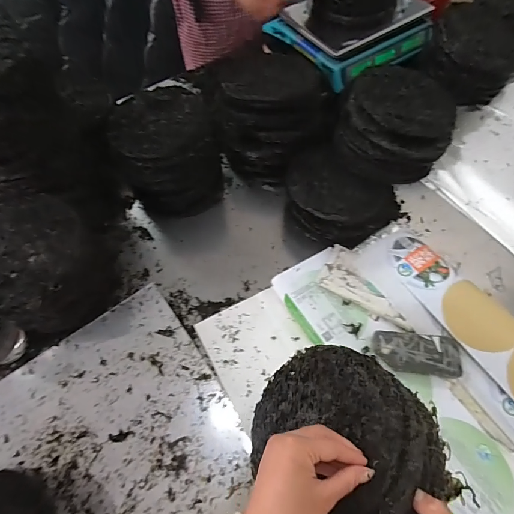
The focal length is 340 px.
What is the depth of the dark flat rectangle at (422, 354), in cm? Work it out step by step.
Endpoints: (372, 349), (460, 358)
Physical size ≈ 15.3 cm
Size in pixels = sqrt((460 - 372)^2 + (358 - 349)^2) = 88 px
Distance = focal length * physical size / size in pixels = 340 * 15.3 / 88 = 59.1 cm
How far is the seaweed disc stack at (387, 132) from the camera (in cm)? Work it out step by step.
Endpoints: (335, 124), (455, 124)
Physical size ≈ 23.2 cm
Size in pixels = 455 - 335 = 120 px
Distance = focal length * physical size / size in pixels = 340 * 23.2 / 120 = 65.7 cm
